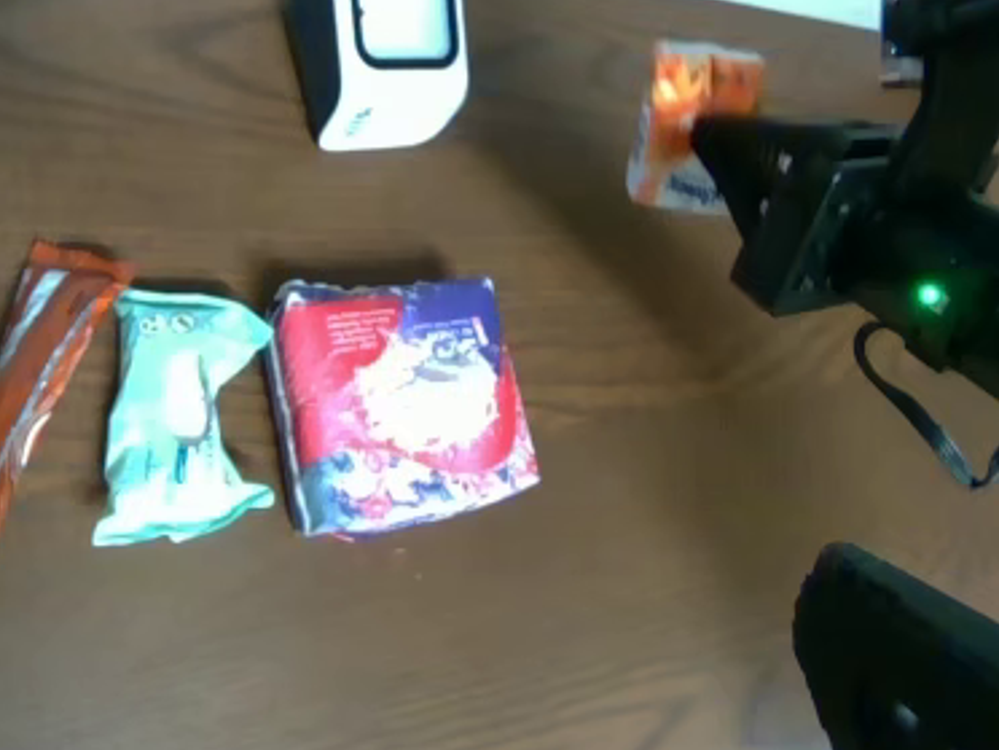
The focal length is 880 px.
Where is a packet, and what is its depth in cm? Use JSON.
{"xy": [194, 337], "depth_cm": 41.9}
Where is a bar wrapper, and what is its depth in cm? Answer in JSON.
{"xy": [707, 79], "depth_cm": 39.3}
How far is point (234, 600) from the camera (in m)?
0.430
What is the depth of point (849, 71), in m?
0.867
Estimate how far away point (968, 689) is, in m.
0.069
